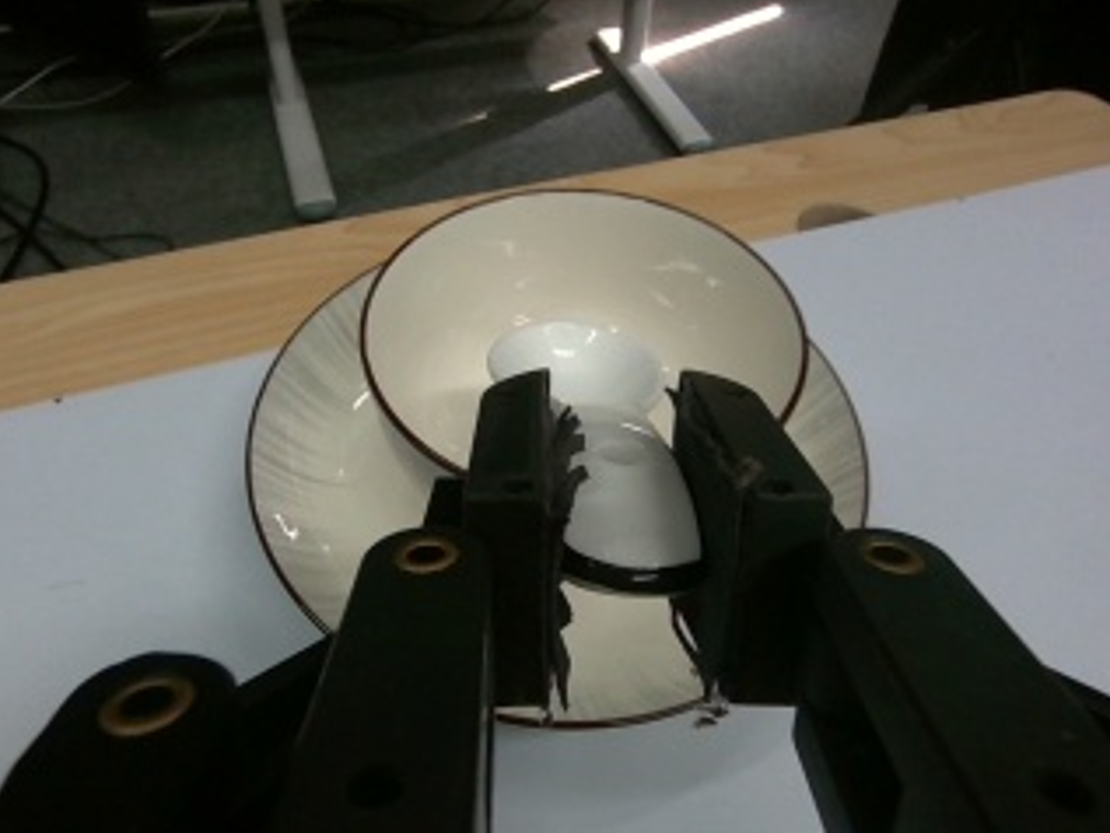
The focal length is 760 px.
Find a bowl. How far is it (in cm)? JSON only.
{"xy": [600, 264], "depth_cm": 23.6}
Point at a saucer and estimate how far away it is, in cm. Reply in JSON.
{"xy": [337, 474], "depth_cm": 23.1}
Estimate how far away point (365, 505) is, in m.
0.23
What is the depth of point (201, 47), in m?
1.72
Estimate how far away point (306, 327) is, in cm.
24.3
